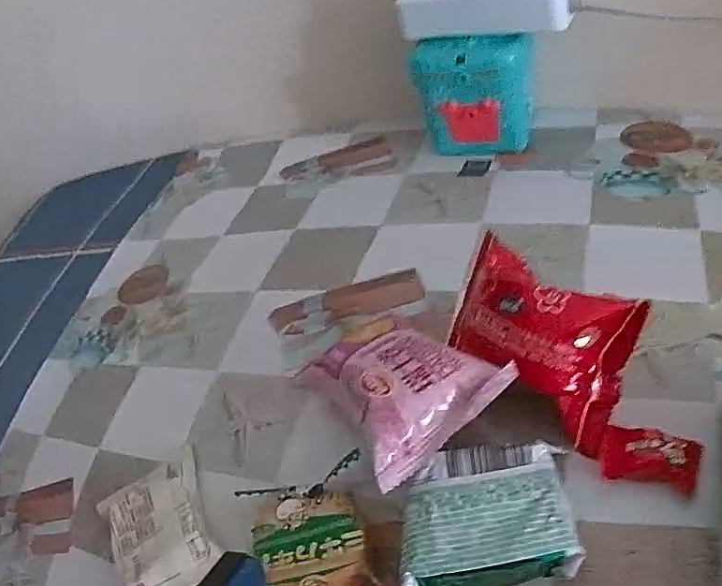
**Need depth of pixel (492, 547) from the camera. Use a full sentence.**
Pixel (492, 547) is at a depth of 7.2 in.

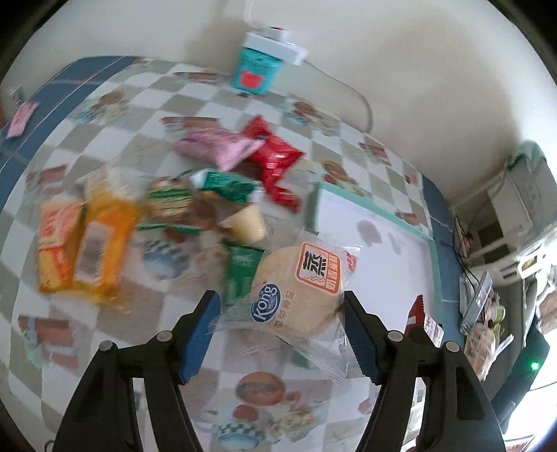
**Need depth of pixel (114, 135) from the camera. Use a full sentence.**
Pixel (114, 135) is at a depth of 8.4 in.

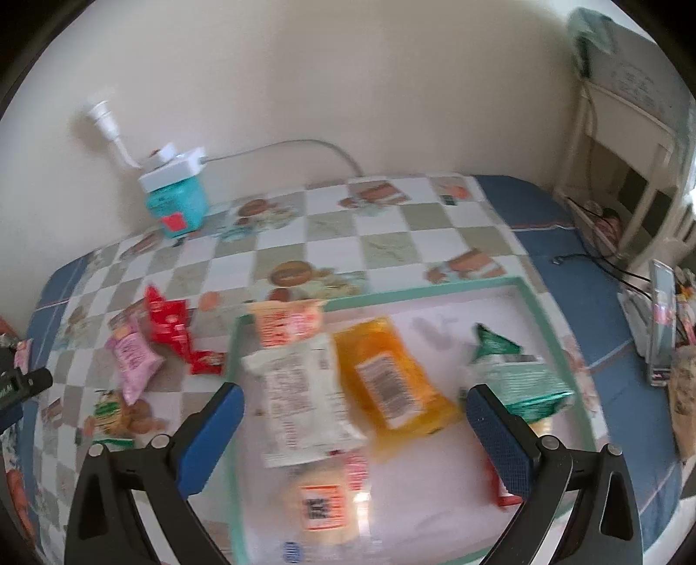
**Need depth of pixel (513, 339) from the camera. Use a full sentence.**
Pixel (513, 339) is at a depth of 9.2 in.

